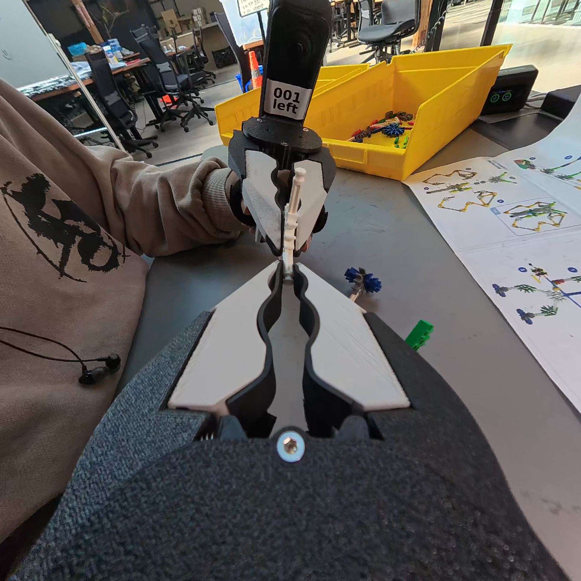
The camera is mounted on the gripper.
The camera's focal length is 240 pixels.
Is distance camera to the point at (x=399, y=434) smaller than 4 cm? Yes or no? no
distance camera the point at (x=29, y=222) 23.8 cm
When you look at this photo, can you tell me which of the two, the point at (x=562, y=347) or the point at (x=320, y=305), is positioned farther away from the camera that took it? the point at (x=562, y=347)
